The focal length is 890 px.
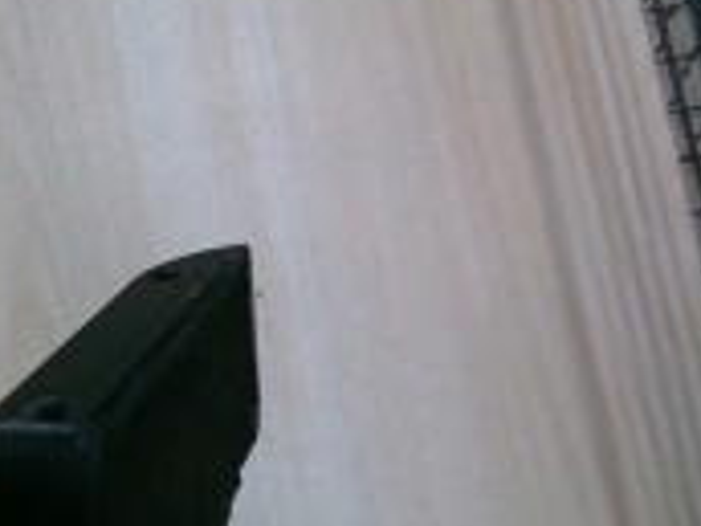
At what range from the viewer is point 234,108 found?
0.235 meters

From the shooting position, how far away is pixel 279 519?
22.5 centimetres

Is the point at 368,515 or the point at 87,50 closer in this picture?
the point at 368,515

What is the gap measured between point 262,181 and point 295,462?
0.071 m

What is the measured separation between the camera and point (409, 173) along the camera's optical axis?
0.729ft

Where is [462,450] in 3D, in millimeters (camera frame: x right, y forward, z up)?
(28, 215, -45)

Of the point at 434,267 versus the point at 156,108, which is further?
the point at 156,108

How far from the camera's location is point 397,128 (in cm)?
22.4

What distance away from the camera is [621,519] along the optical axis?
0.670ft

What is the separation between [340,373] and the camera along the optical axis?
22.4 cm

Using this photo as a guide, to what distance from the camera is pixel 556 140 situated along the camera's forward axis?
213 millimetres

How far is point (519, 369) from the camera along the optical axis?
0.212 meters

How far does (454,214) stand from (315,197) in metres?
0.036

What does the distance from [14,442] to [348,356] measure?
0.157 meters

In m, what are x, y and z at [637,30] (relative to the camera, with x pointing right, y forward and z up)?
(0.071, 0.209, 0.058)

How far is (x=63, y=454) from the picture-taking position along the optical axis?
0.068m

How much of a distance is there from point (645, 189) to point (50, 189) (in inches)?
6.07

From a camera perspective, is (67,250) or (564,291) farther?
(67,250)

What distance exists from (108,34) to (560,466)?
0.532 ft

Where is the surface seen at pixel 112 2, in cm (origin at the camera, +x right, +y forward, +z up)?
(-6.2, 24.6, 7.0)

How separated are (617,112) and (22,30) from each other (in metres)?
0.160
